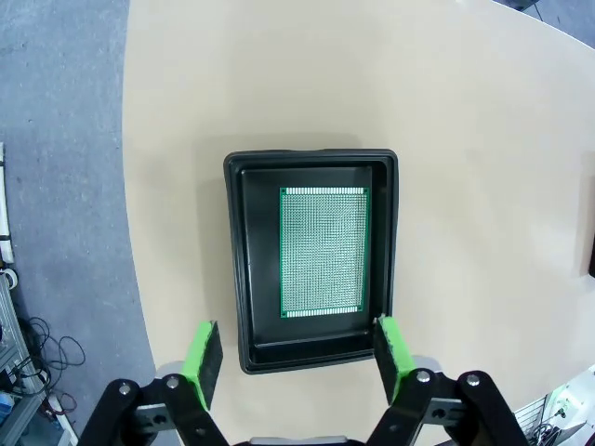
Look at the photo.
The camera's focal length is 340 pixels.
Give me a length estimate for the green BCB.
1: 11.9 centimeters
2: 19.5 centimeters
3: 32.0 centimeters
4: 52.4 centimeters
1
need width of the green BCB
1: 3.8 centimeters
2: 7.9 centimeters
2
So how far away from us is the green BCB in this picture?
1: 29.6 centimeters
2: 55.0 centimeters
1
